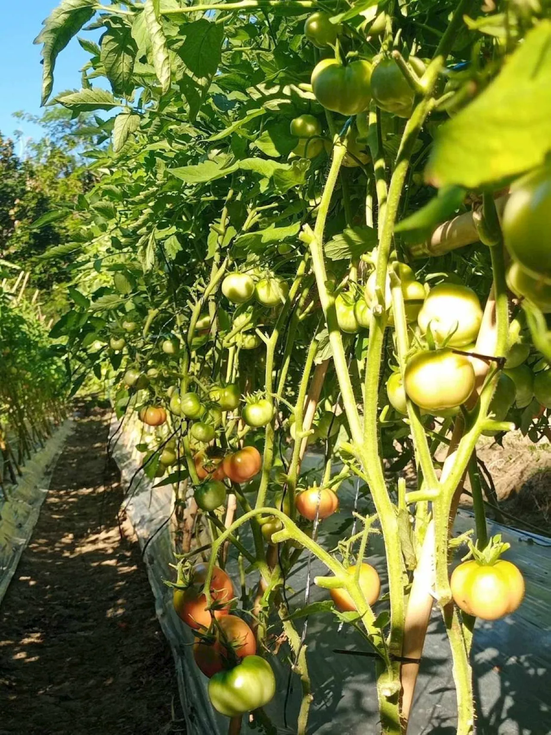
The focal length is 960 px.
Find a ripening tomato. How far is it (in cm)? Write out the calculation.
Position in the image: (487, 589)
Edges: (450, 586), (524, 591)
Size in pixels = √((524 − 450)² + (591 − 586)²) = 74 px
Actual size ≈ 6.1 cm
Depth = focal length × actual size / size in pixels = 960 × 6.1 / 74 = 79.1 cm
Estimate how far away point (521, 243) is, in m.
0.462
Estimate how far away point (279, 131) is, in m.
1.038
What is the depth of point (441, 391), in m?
0.704
